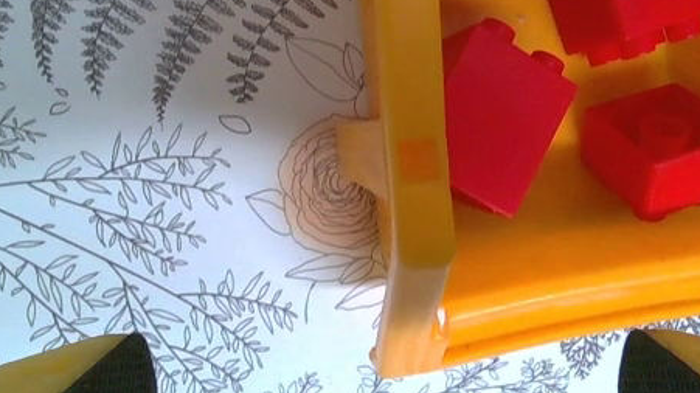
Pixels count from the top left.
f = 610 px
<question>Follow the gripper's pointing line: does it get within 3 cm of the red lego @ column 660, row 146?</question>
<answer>No.</answer>
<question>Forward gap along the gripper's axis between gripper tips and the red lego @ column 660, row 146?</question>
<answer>Approx. 73 mm.</answer>
